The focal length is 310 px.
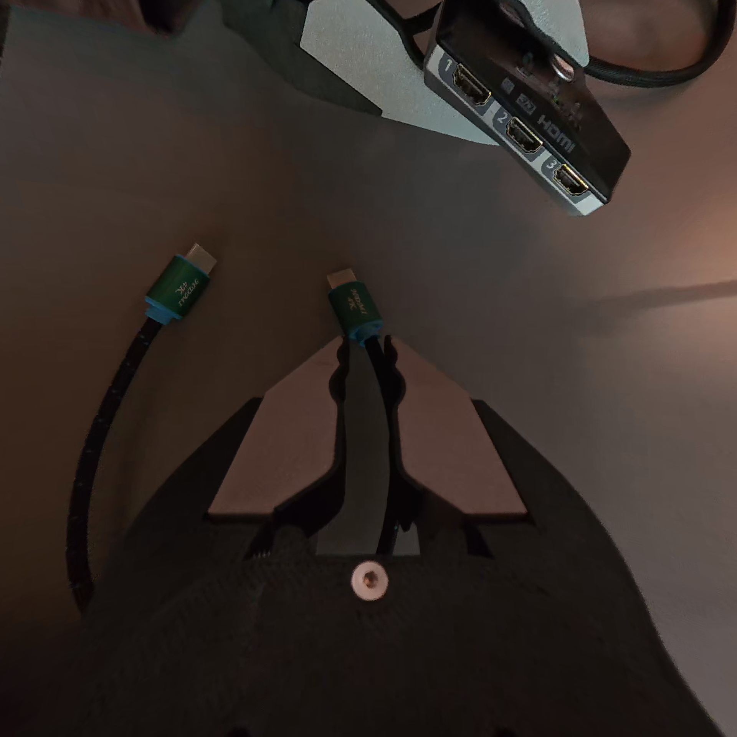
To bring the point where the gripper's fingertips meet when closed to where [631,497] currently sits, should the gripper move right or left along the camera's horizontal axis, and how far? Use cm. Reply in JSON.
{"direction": "right", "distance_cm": 12.8}

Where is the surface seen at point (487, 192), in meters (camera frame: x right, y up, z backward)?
(0.067, 0.098, -0.173)

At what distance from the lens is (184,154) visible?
17.6 centimetres

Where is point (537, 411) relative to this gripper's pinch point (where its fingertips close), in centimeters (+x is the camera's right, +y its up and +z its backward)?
(8.6, -3.6, -0.4)

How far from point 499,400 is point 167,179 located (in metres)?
0.217

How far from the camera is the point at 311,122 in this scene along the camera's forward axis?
179mm

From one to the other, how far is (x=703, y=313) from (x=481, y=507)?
191 millimetres

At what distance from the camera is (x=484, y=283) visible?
6.53 inches

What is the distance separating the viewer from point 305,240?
0.555 feet

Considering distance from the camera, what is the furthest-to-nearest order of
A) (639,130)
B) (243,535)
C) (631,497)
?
(639,130), (631,497), (243,535)

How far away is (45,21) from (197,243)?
0.606 feet

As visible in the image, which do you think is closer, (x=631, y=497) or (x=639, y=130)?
(x=631, y=497)

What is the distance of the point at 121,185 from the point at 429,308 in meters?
0.185

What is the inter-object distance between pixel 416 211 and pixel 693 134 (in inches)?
6.58

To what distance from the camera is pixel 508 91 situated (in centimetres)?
10.9

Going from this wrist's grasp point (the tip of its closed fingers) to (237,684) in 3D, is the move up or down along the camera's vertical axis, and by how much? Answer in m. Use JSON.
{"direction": "down", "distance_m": 0.055}

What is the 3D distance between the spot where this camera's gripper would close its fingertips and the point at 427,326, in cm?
3.4

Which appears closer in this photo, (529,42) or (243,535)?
(243,535)

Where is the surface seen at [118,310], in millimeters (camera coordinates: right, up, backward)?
(-132, 31, -163)

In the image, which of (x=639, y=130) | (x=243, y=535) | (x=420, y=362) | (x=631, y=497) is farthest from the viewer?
(x=639, y=130)

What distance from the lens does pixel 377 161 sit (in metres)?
0.176

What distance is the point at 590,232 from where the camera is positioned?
0.557ft

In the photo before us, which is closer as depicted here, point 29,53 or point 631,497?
point 631,497

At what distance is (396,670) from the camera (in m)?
0.041

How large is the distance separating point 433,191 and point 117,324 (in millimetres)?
185

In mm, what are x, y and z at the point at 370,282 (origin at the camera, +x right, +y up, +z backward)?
(1, 46, -166)

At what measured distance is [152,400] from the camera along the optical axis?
0.513 feet
